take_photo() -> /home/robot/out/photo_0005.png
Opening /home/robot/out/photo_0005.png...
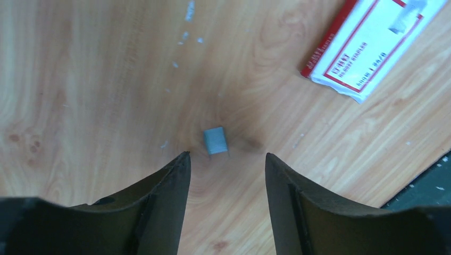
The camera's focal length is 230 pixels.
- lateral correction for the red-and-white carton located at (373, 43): Right.
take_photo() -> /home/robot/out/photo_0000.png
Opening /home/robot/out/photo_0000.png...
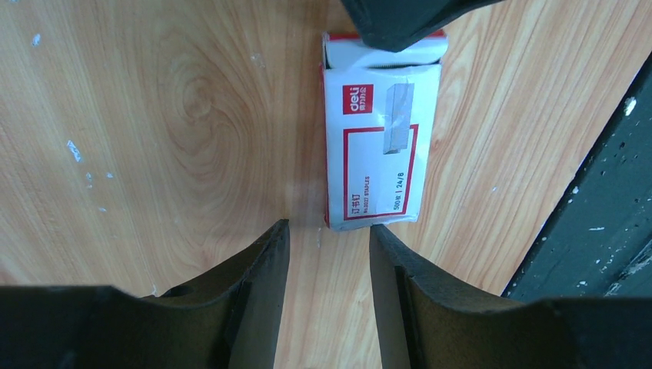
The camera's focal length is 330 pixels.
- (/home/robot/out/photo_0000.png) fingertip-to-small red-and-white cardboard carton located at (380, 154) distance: 4.5 cm.
